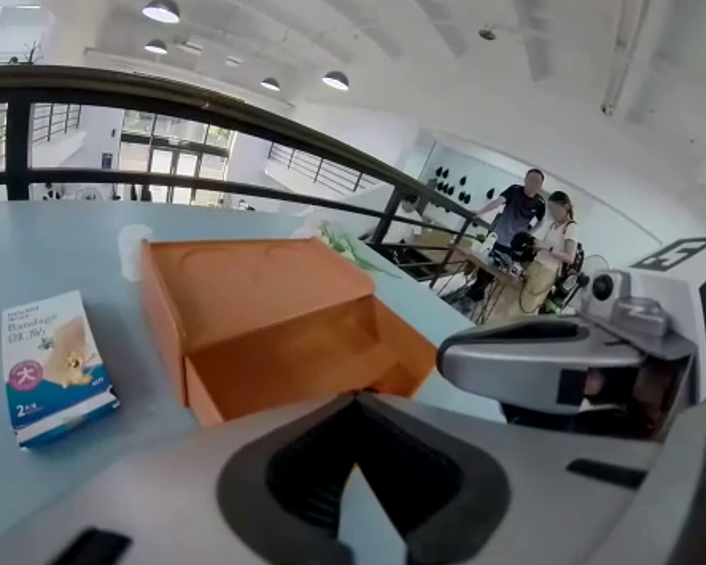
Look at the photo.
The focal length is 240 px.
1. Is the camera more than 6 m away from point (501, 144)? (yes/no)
No
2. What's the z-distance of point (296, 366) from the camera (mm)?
239 mm
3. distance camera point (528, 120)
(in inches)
105.0 in
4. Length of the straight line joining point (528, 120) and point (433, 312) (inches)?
161.2 in
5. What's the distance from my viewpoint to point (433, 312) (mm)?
508 mm
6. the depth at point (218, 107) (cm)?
45.5 cm
